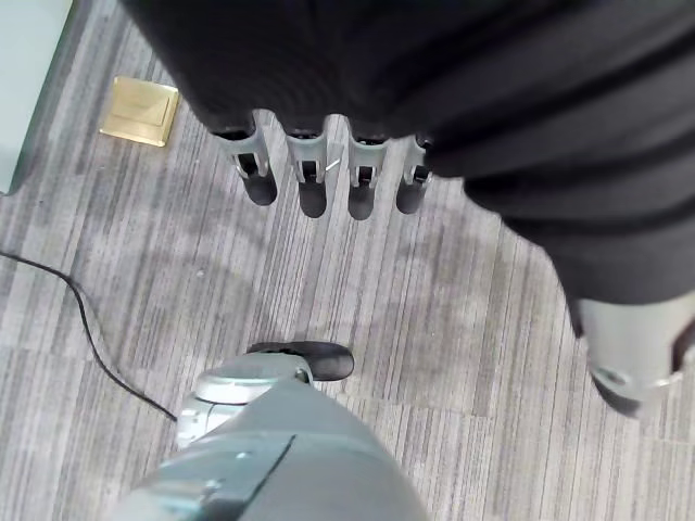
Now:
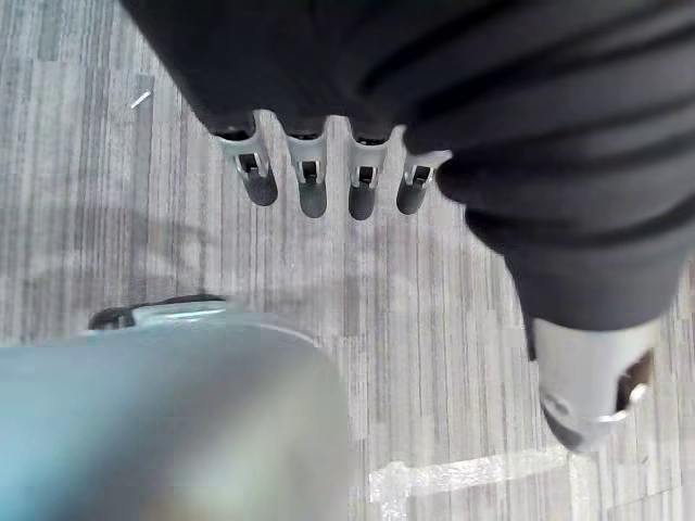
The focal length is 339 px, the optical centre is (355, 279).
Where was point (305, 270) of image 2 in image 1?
[446, 340]
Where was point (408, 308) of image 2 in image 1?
[543, 395]
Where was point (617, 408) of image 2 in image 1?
on the gripper
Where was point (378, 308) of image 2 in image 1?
[512, 389]
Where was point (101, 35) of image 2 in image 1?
hidden
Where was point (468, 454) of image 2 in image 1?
out of view
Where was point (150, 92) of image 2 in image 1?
[341, 166]
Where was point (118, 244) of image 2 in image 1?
[294, 293]
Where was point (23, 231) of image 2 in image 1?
[225, 272]
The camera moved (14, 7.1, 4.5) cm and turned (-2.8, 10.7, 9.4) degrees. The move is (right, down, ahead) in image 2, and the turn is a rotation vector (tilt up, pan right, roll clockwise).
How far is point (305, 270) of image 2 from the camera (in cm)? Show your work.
In image 1: (446, 340)
Lens distortion: small
With the camera's turn undone = (446, 340) rotated by (2.8, -10.7, -9.4) degrees = (387, 311)
Parallax in x = 387 - 305 = 82 px
Pixels from centre = 387 - 355 = 32 px
Depth = (focal length * move right - pixels from centre * move ahead) / parallax = (339 * 14 - 32 * 4.5) / 82 = (4746 - 144) / 82 = 4602 / 82 = 56.1 cm
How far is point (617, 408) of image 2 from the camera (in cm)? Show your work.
In image 1: it moves with the camera, so can't triangulate
Depth ~ 6.8 cm
